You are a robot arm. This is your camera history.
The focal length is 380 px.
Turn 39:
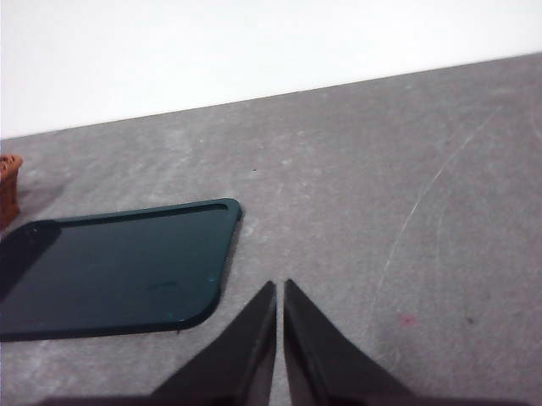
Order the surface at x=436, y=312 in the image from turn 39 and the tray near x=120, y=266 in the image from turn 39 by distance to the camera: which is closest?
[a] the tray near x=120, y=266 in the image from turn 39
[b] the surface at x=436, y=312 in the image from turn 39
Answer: [b] the surface at x=436, y=312 in the image from turn 39
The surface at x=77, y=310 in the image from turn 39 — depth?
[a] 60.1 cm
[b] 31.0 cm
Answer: [b] 31.0 cm
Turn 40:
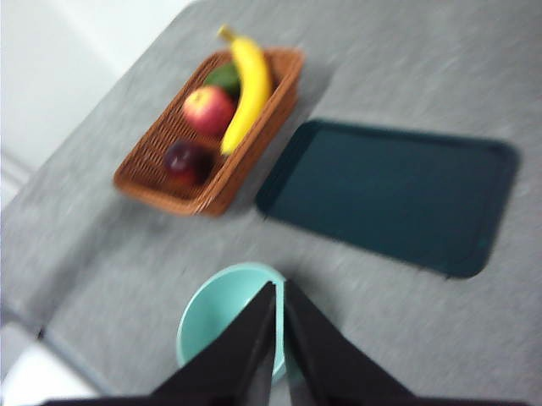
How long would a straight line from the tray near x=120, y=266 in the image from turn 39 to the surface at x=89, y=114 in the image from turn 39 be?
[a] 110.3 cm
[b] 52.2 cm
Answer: [b] 52.2 cm
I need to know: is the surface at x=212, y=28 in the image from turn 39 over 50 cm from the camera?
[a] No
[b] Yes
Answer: [b] Yes
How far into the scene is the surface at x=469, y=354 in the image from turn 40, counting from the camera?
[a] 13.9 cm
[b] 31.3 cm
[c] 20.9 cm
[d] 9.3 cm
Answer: [b] 31.3 cm
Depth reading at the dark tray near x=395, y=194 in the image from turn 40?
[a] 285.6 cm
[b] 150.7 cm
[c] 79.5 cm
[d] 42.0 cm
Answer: [d] 42.0 cm
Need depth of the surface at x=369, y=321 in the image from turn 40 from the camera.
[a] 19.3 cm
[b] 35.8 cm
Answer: [b] 35.8 cm
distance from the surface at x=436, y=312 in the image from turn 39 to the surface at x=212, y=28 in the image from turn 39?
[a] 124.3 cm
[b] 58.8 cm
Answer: [b] 58.8 cm
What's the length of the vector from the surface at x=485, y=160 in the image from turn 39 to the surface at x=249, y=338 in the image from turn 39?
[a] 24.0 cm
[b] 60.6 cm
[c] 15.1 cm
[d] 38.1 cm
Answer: [d] 38.1 cm
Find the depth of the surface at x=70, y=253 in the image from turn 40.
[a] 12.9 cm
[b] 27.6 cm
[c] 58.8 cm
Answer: [c] 58.8 cm
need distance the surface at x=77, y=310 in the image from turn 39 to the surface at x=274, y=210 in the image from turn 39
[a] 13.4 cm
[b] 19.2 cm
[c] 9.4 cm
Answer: [b] 19.2 cm
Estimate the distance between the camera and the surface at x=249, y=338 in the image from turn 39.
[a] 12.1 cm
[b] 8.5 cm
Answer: [b] 8.5 cm
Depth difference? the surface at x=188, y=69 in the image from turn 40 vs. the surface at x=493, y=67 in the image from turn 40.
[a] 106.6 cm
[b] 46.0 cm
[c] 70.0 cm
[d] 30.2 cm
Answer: [d] 30.2 cm
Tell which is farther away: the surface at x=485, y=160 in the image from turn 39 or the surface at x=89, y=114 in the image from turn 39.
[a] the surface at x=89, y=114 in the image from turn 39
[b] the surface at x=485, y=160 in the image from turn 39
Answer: [a] the surface at x=89, y=114 in the image from turn 39
